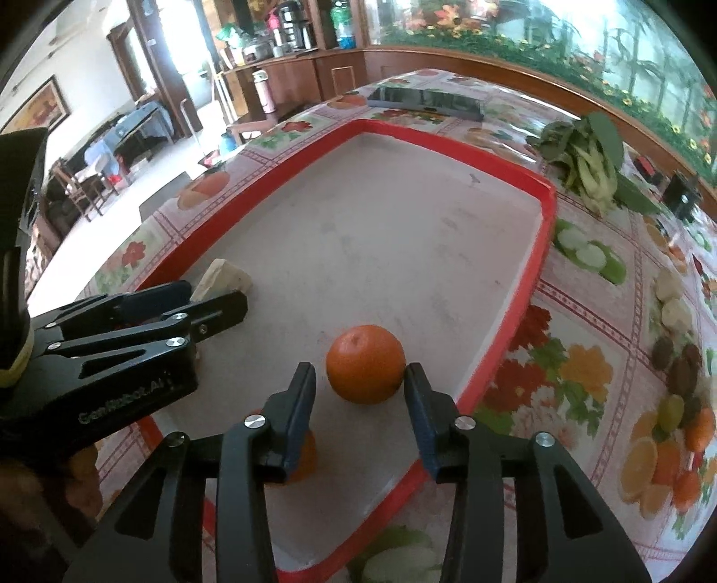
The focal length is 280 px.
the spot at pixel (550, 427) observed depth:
108 mm.
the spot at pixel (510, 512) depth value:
89 mm.
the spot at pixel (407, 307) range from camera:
153 mm.
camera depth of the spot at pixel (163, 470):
50 mm.
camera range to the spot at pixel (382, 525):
78 mm.
